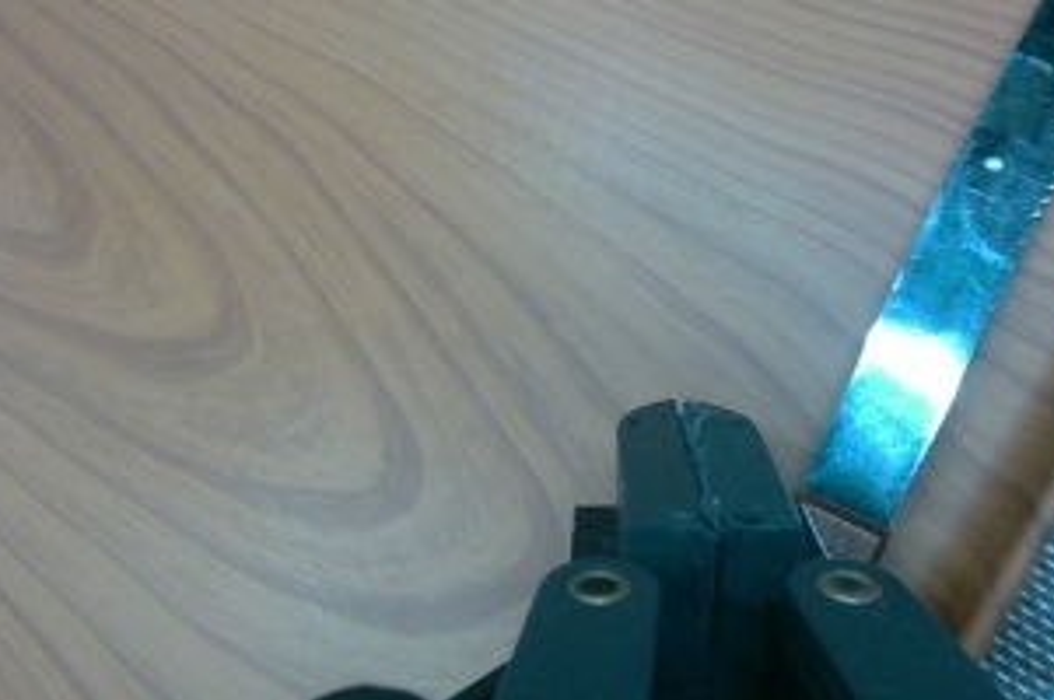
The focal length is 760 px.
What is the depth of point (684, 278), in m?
0.124
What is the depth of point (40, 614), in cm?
12.9
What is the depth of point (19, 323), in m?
0.150
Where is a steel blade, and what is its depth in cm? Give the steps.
Location: (940, 295)
Opposite edges: (919, 235), (1007, 277)
Size in the image = sqrt((1007 - 919)^2 + (277 - 235)^2) = 98 px
Real size: about 1.4 cm
Depth = focal length * real size / size in the image = 760 * 1.4 / 98 = 10.9 cm
